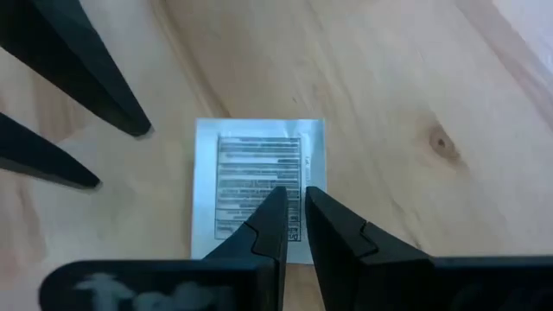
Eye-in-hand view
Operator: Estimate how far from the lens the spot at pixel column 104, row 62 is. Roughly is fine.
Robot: 4 inches.
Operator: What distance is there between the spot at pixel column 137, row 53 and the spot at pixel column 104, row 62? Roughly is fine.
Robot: 2 inches.
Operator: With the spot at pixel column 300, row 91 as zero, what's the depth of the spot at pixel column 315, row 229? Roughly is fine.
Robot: -1 inch.
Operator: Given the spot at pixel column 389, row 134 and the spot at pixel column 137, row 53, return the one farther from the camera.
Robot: The spot at pixel column 137, row 53.
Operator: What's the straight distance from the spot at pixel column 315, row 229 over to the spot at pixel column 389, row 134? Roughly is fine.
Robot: 2 inches.
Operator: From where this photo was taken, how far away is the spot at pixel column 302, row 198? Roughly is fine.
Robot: 4 inches.
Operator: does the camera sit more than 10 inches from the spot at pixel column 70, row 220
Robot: No.
